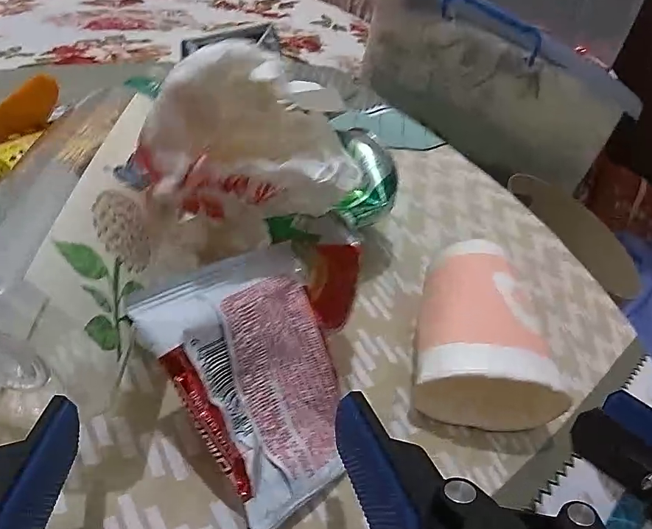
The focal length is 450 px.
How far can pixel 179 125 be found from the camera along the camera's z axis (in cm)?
11.6

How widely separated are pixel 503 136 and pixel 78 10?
972 mm

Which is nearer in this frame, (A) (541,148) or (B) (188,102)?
(B) (188,102)

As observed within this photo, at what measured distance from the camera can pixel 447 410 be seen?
0.186 m

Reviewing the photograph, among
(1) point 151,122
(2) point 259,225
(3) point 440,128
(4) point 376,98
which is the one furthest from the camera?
(3) point 440,128

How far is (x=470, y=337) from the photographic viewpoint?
18.4 cm

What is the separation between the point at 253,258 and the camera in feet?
0.490

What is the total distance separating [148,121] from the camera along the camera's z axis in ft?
0.370

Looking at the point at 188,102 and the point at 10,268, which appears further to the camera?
the point at 188,102

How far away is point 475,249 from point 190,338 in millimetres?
157

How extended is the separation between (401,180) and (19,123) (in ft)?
0.949

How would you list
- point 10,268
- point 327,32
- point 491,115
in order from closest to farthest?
point 10,268, point 491,115, point 327,32

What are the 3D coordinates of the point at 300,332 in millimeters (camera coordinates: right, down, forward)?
(-9, 23, 154)

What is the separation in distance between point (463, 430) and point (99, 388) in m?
0.159

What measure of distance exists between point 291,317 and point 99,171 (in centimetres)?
7.9

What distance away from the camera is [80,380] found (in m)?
0.104

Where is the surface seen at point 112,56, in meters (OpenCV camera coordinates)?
(-0.323, -0.347, 0.616)

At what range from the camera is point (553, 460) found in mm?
202

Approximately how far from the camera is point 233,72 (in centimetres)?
11.9

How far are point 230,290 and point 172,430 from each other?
0.180 feet

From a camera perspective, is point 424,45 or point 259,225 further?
point 424,45

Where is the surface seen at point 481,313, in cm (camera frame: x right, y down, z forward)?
(7.1, 2.1, 19.4)

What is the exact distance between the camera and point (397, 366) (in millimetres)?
209
